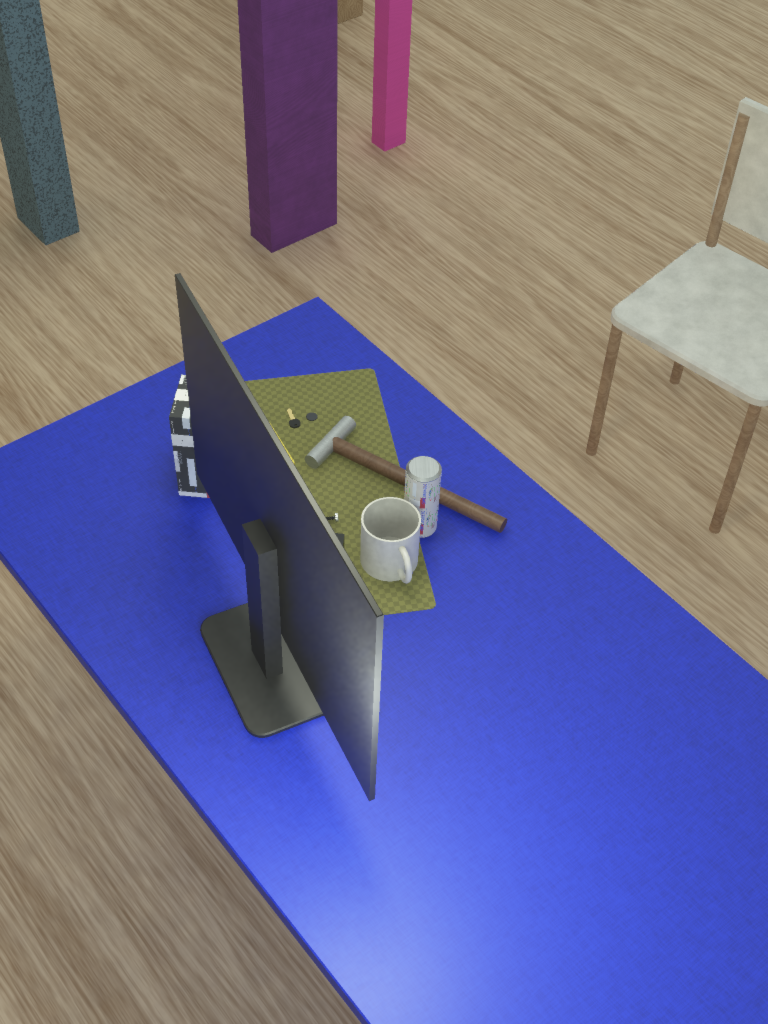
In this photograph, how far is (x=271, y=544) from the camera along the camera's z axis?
1.630 meters

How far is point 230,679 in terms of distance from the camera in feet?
5.964

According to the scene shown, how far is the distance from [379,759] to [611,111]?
3317mm

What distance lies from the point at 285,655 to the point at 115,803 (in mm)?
1012

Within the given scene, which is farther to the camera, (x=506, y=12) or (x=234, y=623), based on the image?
(x=506, y=12)

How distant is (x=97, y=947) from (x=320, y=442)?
43.31 inches

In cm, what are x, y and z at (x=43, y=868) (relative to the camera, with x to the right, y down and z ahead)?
(-67.2, 70.3, 258.4)

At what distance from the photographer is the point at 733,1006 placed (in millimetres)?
1545

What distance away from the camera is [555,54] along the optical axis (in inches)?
186.30

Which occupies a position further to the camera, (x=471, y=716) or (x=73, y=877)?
(x=73, y=877)

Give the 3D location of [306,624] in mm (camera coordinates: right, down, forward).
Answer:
(-95, 139, 1613)

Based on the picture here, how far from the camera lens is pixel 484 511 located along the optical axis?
2.019 metres

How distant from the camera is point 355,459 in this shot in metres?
2.099

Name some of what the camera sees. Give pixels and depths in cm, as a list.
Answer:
- mug (390, 526): 199.0 cm
- hammer (393, 472): 207.2 cm

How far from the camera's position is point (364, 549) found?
6.343 ft

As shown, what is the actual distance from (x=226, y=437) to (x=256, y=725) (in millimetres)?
393

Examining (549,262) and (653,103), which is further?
(653,103)

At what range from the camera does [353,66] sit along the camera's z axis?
4636mm
